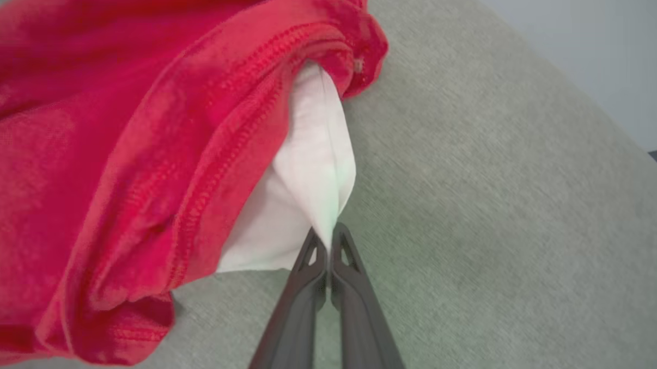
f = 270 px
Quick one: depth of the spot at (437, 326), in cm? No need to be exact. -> 18cm from the camera.
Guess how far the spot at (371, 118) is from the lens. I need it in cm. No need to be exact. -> I'd estimate 19cm.
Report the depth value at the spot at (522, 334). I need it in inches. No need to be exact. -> That's 7in.
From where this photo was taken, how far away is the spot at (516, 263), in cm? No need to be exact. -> Roughly 20cm.
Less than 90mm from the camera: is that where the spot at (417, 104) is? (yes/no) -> No.
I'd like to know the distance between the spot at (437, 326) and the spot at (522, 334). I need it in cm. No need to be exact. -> Looks like 7cm.
